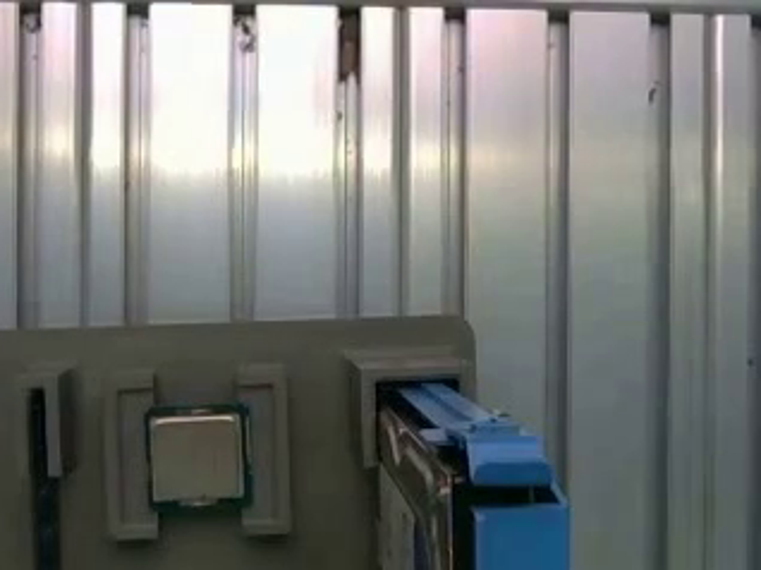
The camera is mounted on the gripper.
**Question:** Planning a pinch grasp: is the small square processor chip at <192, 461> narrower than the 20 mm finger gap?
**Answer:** No

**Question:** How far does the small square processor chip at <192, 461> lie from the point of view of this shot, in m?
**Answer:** About 0.336 m.

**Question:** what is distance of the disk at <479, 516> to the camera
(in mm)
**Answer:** 199 mm from the camera.

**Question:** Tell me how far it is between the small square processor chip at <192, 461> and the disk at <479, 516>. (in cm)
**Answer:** Close to 15.7 cm.

